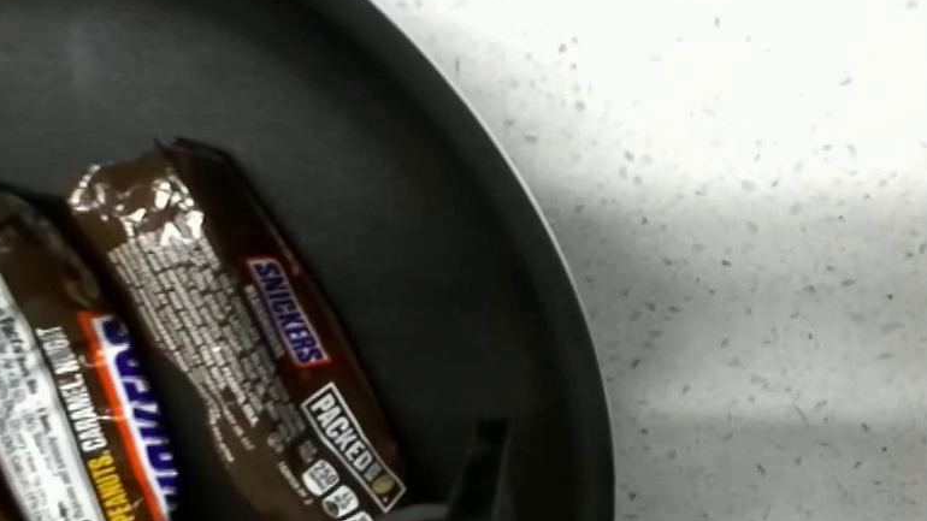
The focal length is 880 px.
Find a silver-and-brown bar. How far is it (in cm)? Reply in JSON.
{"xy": [59, 407], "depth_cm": 22.5}
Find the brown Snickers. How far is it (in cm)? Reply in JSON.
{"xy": [216, 325], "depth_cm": 20.6}
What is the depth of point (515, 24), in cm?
21.6
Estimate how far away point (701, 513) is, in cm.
26.6
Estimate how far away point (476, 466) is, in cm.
13.7
